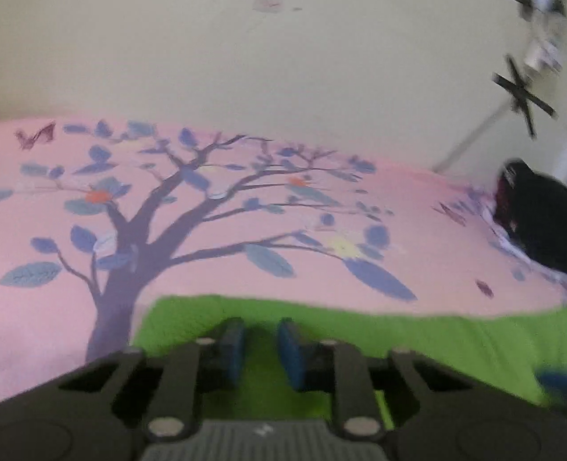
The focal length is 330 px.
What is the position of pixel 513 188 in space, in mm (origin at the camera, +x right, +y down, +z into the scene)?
(405, -79, 474)

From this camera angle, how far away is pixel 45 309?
0.154m

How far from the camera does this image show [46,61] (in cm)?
33.4

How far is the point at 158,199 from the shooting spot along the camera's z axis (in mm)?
287

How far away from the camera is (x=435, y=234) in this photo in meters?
0.399

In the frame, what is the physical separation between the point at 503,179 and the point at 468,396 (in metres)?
0.589

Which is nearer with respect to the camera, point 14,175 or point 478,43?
point 14,175

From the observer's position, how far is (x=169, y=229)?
9.98 inches

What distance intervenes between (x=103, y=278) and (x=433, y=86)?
550 mm

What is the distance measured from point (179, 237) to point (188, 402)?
20.0 cm

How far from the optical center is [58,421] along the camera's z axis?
0.160 ft

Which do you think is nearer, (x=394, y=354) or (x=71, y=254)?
(x=394, y=354)

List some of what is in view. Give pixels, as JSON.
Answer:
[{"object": "wall", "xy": [523, 45]}]

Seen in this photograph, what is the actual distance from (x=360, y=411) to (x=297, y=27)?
469mm

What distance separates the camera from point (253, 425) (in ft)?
0.198

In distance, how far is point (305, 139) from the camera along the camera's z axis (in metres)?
0.509

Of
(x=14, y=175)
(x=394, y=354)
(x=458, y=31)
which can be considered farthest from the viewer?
(x=458, y=31)

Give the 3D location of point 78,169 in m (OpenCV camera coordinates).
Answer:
(-0.214, -0.067, 0.295)
